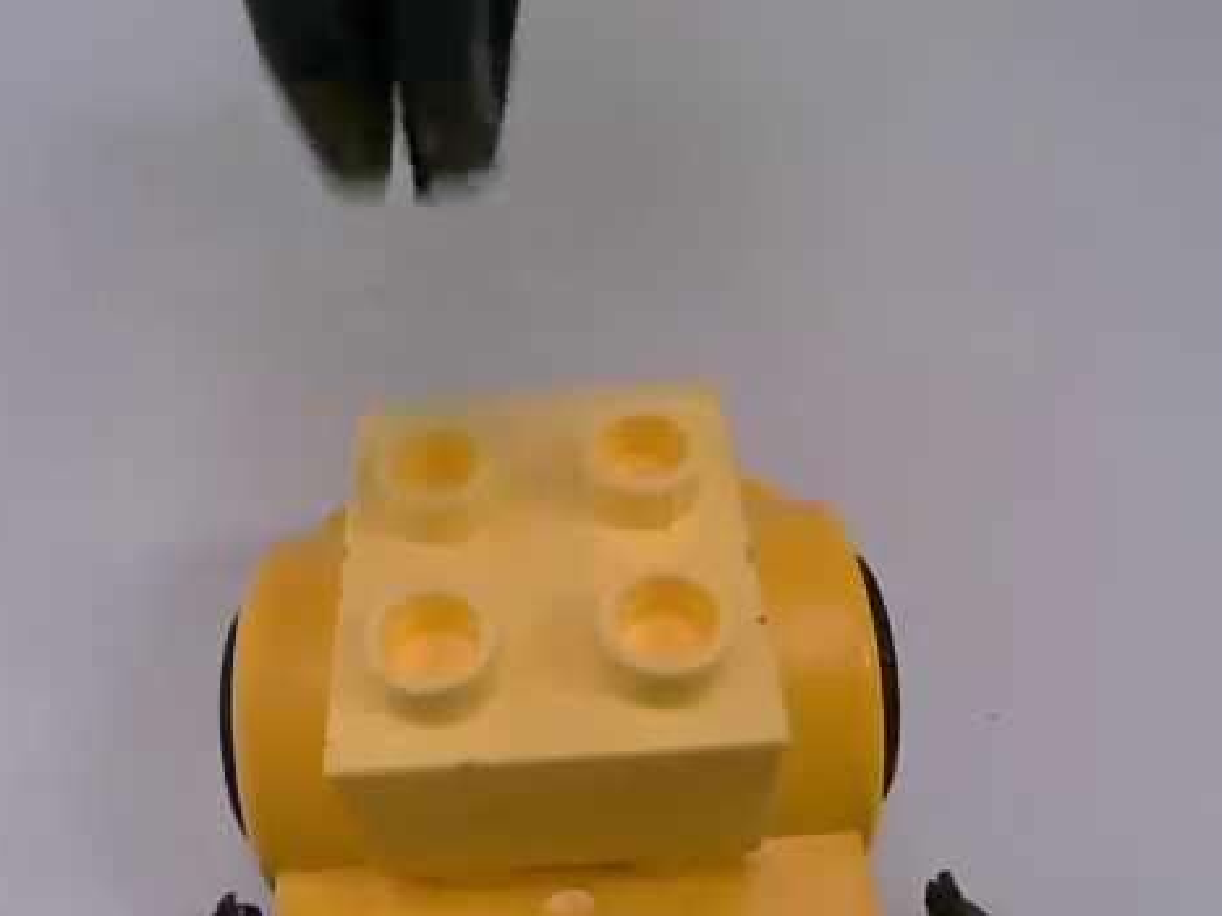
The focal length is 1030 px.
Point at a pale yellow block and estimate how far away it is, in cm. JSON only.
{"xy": [556, 668], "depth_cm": 7.3}
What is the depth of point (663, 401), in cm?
8.5
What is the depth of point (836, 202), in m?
0.165
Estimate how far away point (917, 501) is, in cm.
13.3
